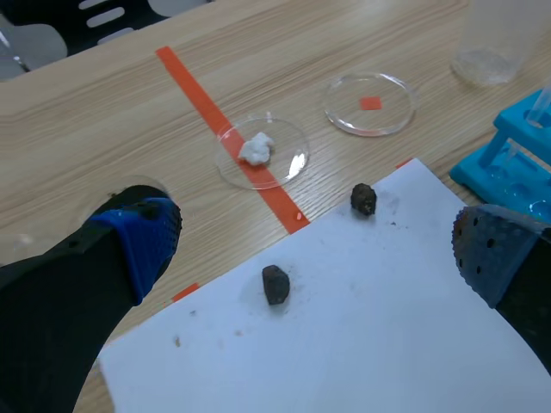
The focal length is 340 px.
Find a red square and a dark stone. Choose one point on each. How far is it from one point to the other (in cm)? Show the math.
Red square: at (372, 102), depth: about 35.5 cm
Dark stone: at (276, 280), depth: about 23.7 cm
Difference in the image plane: about 19.1 cm
Depth difference = 35.5 - 23.7 = 11.8 cm
Straight-line distance = sqrt(difference in the image plane^2 + depth difference^2) = sqrt(19.1^2 + 11.8^2) = 22.5 cm
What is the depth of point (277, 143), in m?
0.33
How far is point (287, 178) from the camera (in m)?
0.31
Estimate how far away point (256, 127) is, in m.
0.35
